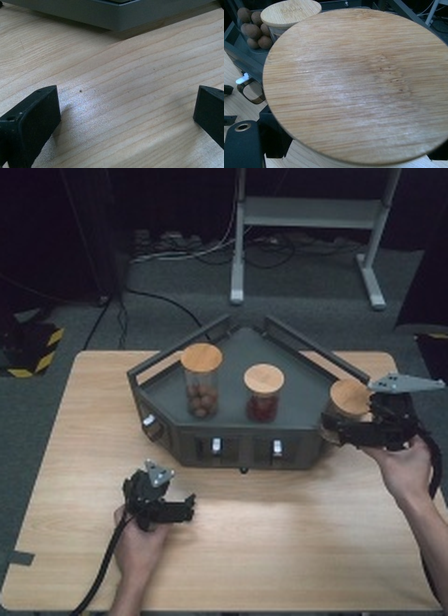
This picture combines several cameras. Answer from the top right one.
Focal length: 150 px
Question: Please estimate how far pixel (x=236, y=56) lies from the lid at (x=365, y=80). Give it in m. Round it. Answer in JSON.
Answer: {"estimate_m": 0.25}

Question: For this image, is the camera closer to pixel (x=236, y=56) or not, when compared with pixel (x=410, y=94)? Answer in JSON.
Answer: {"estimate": false}

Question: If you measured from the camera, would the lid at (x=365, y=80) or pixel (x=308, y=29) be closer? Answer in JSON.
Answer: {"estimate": "lid at (x=365, y=80)"}

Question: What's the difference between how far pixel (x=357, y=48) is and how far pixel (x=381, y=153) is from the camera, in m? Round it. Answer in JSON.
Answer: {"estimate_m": 0.03}

